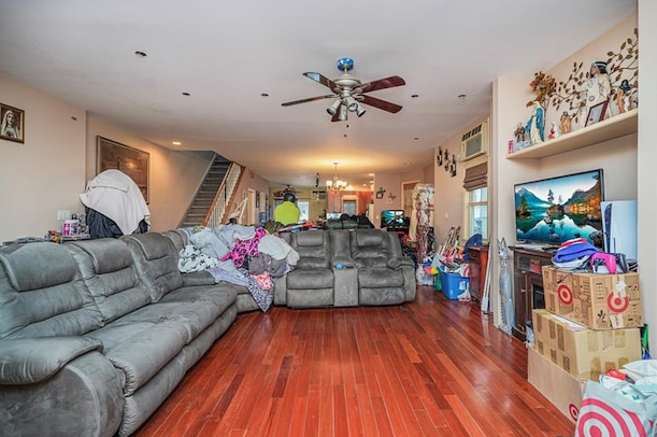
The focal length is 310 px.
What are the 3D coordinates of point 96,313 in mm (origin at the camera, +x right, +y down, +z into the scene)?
(-1715, 702, 2291)

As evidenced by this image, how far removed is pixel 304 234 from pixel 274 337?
1819 mm

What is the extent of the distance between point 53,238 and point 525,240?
17.8 ft

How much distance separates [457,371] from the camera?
2.48 meters

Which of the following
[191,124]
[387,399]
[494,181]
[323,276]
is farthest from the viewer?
[191,124]

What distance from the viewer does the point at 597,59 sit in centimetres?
270

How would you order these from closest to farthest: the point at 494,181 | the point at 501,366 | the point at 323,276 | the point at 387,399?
the point at 387,399
the point at 501,366
the point at 494,181
the point at 323,276

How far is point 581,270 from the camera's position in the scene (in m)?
2.08

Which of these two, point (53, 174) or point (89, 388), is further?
point (53, 174)

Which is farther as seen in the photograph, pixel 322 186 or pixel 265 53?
pixel 322 186

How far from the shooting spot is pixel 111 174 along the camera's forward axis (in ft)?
12.6

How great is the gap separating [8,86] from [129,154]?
7.36 feet

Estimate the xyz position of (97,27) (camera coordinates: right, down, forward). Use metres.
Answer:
(-1.89, -1.56, 2.50)

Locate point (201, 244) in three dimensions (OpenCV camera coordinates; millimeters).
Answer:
(-1688, 349, 4105)

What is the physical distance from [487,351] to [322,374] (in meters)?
1.58

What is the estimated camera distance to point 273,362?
2.68 metres

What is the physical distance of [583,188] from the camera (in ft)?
8.28

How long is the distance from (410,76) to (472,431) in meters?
3.22

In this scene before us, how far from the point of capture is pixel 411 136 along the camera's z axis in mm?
5883

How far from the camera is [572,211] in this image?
2.63m

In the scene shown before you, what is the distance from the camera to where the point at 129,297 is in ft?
8.71

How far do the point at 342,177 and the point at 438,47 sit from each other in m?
9.35

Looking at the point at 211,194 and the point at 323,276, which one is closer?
the point at 323,276
